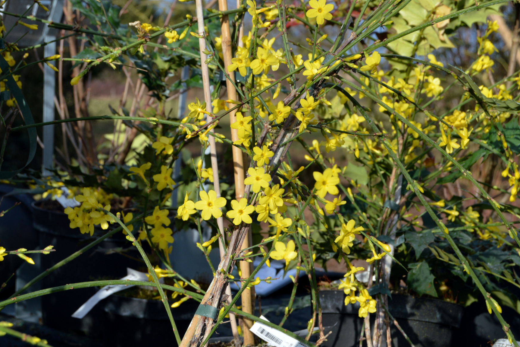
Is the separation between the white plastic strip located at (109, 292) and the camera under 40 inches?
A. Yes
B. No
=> A.
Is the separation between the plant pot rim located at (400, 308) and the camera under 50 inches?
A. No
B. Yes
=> B.
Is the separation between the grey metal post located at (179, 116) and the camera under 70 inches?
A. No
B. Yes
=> B.
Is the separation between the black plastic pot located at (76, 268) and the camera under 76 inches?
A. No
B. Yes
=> B.
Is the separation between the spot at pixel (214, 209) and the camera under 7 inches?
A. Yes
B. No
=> B.
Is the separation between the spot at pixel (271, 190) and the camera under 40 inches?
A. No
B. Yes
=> B.
